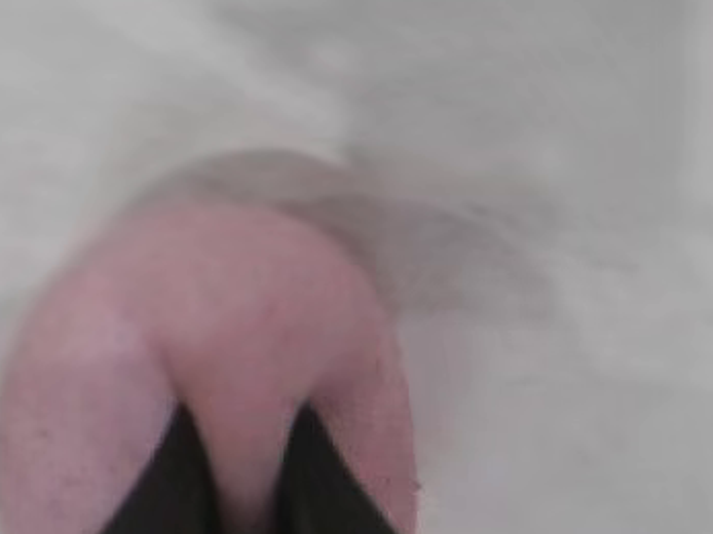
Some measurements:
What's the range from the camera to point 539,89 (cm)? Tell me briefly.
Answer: Roughly 14.0 cm from the viewpoint.
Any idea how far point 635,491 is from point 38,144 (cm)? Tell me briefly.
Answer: The distance is about 9.7 cm.
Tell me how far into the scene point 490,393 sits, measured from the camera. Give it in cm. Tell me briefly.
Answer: 15.2 cm.
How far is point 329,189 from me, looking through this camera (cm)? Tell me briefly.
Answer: Its depth is about 14.6 cm.
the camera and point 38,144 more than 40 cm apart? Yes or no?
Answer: No
